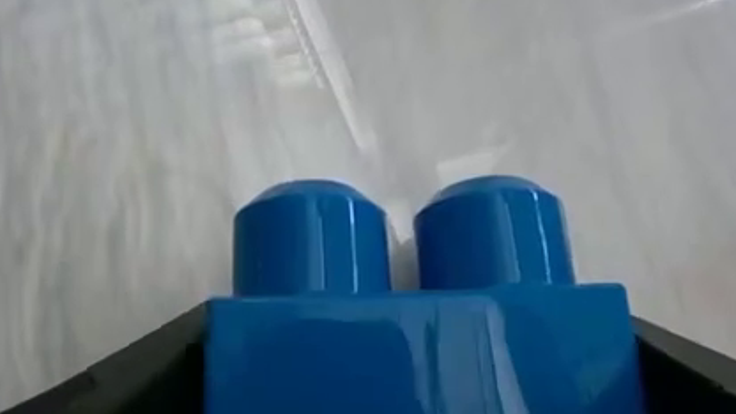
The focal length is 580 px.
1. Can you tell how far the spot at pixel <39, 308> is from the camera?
The camera sees the spot at pixel <39, 308> at a depth of 104 millimetres.
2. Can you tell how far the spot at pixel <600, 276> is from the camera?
The camera sees the spot at pixel <600, 276> at a depth of 122 millimetres.
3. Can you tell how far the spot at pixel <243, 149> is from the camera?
The camera sees the spot at pixel <243, 149> at a depth of 120 millimetres.
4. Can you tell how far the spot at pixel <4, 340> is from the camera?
The camera sees the spot at pixel <4, 340> at a depth of 102 millimetres.
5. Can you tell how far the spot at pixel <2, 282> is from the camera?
The camera sees the spot at pixel <2, 282> at a depth of 105 millimetres.
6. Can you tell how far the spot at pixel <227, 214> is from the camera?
The camera sees the spot at pixel <227, 214> at a depth of 115 millimetres.
